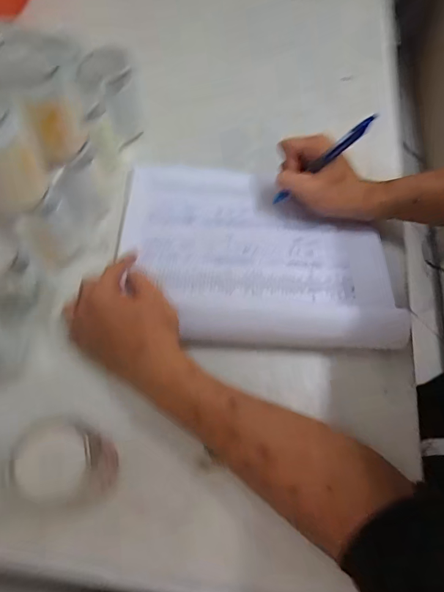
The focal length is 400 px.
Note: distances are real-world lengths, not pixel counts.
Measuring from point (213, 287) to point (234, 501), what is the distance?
202 millimetres

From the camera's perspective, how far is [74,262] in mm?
434

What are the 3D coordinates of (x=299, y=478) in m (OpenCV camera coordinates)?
(0.059, 0.137, 0.303)

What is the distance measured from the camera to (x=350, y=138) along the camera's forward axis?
402 mm

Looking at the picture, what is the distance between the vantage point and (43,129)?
1.125 ft

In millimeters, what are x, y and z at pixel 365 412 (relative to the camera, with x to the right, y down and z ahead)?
(145, 118, 408)

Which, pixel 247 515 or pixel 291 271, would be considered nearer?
pixel 247 515

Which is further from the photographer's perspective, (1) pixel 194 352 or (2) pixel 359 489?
(1) pixel 194 352

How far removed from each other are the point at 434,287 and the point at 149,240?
3.924ft

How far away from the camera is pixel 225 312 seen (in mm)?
413

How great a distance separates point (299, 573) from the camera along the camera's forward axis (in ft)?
1.084

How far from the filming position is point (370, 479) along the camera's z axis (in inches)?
12.36

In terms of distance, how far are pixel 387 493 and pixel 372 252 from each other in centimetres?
25.5

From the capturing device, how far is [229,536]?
1.129ft

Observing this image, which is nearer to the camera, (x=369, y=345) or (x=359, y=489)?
(x=359, y=489)

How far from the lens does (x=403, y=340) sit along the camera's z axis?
0.405 m

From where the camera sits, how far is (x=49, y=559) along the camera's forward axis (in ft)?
1.056

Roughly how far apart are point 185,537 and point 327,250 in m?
0.320

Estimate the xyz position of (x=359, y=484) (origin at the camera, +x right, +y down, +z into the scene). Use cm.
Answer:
(10.5, 14.3, 30.8)

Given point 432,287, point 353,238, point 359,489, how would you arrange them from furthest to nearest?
point 432,287 → point 353,238 → point 359,489

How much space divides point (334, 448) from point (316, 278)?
0.588ft

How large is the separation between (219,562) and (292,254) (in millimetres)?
303

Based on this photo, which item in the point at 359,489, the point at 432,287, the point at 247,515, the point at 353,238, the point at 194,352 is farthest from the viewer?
the point at 432,287
